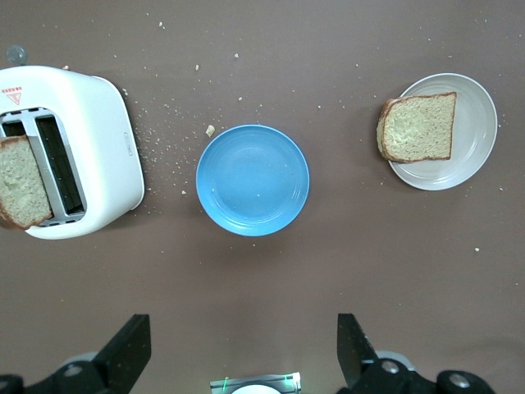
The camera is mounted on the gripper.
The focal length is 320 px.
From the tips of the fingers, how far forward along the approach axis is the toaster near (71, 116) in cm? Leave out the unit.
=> 24.1
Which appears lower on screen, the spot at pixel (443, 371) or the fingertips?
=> The spot at pixel (443, 371).
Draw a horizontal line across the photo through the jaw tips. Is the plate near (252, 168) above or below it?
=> Above.
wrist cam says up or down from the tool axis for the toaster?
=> up
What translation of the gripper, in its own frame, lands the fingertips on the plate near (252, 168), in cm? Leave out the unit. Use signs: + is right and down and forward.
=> (-1.4, -8.3, 41.4)
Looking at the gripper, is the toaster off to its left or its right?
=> left
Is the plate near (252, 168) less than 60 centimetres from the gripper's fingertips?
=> Yes.
